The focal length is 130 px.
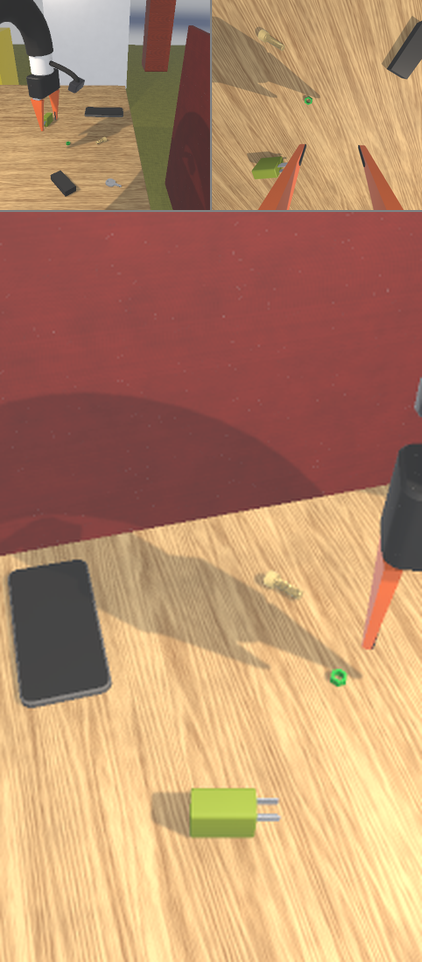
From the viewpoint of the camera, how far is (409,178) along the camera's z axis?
25.9 centimetres

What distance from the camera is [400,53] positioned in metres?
0.178

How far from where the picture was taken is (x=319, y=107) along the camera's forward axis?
23.3cm

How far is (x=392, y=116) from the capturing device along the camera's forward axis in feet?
0.725

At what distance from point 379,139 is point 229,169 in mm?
332

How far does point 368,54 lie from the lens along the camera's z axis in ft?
0.642

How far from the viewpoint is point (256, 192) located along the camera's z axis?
31.9 centimetres

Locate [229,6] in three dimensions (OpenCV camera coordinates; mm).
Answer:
(-128, -145, 203)

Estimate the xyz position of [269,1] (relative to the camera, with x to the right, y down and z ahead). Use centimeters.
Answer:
(-6.8, -15.1, 19.3)

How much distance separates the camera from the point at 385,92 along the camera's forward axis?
210 millimetres

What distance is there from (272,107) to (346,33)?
7.07 inches

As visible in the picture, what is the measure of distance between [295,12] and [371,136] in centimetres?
24.7

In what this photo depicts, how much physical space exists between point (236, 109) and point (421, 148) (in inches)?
14.64

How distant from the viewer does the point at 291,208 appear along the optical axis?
325 millimetres

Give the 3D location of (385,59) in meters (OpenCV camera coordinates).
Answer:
(0.111, -0.074, 0.194)

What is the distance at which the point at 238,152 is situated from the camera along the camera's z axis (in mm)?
286

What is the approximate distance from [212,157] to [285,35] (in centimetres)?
29.7
